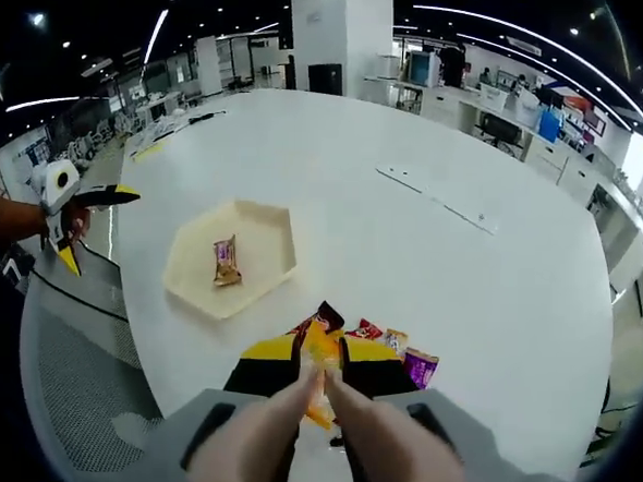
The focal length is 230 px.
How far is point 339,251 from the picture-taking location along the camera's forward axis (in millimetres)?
340

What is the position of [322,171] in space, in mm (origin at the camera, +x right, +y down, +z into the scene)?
(1, -156, 503)

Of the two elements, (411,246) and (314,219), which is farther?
(314,219)

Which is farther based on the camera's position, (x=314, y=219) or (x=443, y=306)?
(x=314, y=219)

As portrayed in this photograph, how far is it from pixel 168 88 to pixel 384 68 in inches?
223.20

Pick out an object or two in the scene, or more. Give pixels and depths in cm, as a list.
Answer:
- white table [435, 137]: 67.5 cm
- single wrapped snack [225, 261]: 30.2 cm

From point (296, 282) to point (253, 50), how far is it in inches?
272.36

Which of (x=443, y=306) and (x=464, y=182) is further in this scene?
(x=464, y=182)

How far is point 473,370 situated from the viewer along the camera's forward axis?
0.199m

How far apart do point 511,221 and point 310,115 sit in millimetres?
806

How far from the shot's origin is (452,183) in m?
0.468

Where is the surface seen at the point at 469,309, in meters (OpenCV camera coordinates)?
(0.201, 0.094, 0.258)

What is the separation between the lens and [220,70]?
4.620 metres

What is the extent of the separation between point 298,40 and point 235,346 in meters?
3.605

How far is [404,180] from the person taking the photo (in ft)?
1.550

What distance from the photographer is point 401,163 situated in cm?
53.1

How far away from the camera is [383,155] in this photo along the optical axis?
1.843 feet

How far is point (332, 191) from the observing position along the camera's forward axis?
0.445 m
